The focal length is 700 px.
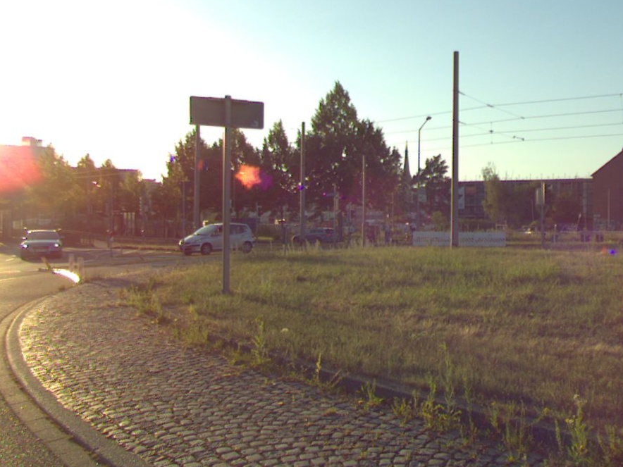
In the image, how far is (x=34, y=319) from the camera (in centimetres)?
1076

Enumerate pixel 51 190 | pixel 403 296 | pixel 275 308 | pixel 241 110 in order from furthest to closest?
pixel 51 190 > pixel 241 110 > pixel 403 296 > pixel 275 308

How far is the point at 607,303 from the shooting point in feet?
29.6

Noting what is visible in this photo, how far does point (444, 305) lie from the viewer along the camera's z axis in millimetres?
9259

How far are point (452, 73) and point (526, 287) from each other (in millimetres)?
19830

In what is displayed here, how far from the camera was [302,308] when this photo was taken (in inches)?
380

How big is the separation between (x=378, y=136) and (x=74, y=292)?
180 ft

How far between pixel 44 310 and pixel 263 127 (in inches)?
177

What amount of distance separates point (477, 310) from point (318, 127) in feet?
199

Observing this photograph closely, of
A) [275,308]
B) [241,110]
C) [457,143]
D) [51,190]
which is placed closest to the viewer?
[275,308]

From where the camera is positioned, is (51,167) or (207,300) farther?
(51,167)

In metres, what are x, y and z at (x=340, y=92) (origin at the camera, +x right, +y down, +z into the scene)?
(2.94, -13.43, 68.55)

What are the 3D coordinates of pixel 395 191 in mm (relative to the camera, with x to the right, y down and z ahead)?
(8670, -4198, 70712)

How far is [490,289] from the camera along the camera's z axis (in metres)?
11.1

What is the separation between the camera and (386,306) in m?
9.37

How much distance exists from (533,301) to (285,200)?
6878 cm

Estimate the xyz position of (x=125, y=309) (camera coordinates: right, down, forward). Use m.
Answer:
(-2.84, 1.13, 11.31)

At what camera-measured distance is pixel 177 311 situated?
1007 centimetres

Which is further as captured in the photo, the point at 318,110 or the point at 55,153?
the point at 318,110

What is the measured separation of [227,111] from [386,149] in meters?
57.5

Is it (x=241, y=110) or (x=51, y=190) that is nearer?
(x=241, y=110)

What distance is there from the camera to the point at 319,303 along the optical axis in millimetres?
10177

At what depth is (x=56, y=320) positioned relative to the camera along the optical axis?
10.3 metres
